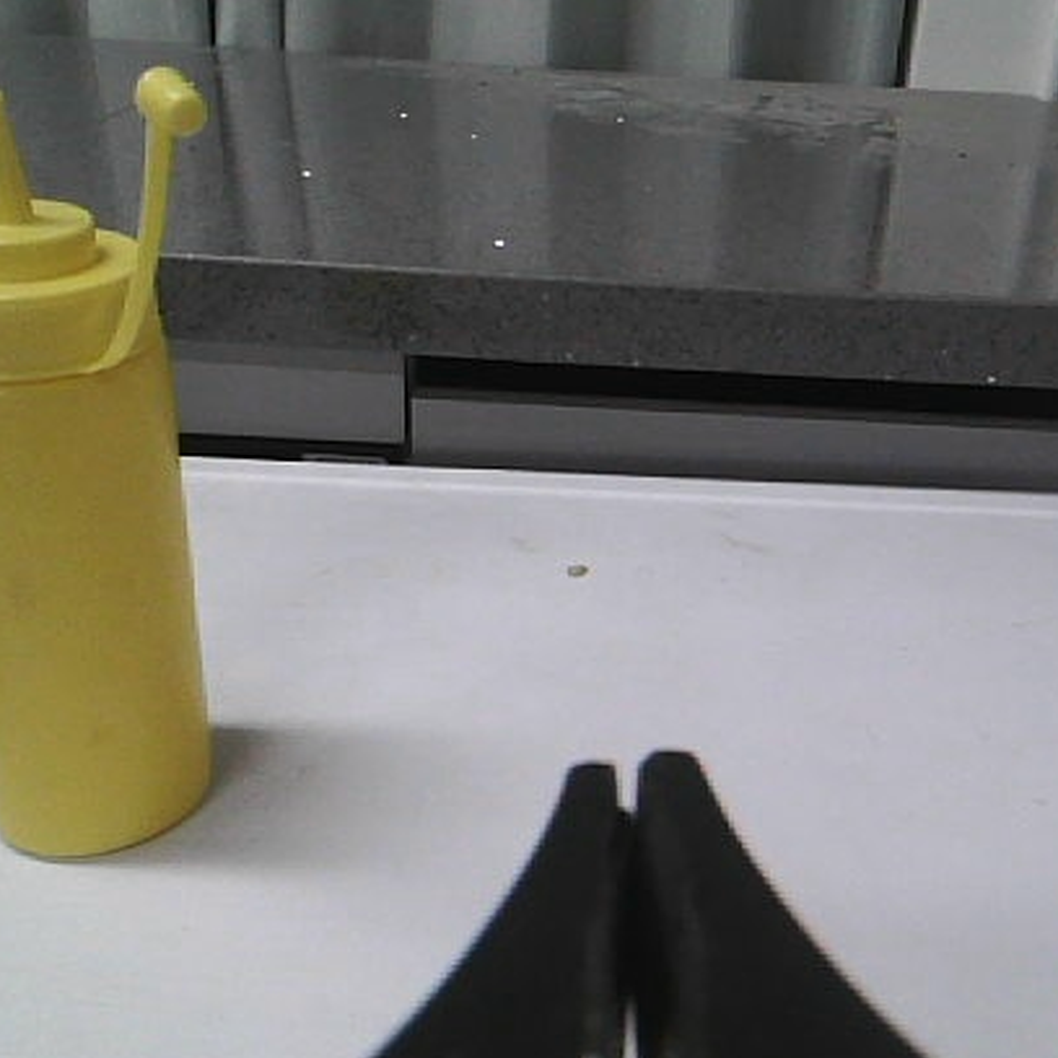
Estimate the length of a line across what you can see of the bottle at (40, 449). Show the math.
Real size ≈ 17.6 cm
Opposite edges: (38, 201), (44, 857)
Size in the image = √((44 − 38)² + (857 − 201)²) = 656 px
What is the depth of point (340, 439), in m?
0.600
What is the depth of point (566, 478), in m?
0.592
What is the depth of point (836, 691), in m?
0.451
